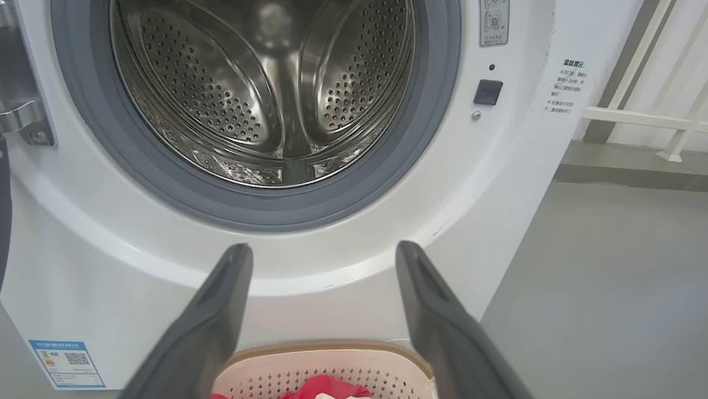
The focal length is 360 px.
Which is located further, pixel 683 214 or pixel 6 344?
pixel 683 214

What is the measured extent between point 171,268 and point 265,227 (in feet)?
0.393

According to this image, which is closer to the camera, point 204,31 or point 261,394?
point 261,394

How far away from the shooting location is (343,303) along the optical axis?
0.448 meters

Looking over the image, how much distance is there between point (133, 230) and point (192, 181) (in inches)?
3.24

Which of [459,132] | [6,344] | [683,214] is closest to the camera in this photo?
[459,132]

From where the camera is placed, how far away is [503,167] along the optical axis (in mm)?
383

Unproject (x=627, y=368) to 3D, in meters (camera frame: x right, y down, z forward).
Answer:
(0.532, 0.328, 0.707)

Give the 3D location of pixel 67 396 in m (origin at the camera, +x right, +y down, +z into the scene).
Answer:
(-0.434, 0.298, 0.485)

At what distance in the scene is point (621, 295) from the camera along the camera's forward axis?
2.931 feet

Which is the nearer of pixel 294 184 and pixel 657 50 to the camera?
pixel 294 184

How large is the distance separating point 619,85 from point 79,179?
175.2 centimetres

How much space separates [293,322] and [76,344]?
283mm

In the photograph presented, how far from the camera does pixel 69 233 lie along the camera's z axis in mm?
338

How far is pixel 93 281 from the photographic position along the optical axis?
0.373m

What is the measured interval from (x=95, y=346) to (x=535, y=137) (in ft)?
1.885

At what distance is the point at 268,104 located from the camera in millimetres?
672

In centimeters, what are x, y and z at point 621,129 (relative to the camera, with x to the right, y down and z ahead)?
(117.5, -30.7, 166.7)

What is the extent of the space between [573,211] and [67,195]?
1.356 metres

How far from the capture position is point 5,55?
0.846 feet

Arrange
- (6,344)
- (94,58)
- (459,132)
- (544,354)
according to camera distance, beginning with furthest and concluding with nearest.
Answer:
(544,354)
(6,344)
(459,132)
(94,58)

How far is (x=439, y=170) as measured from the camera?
1.292ft

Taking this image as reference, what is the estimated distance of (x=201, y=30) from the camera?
60.4 cm
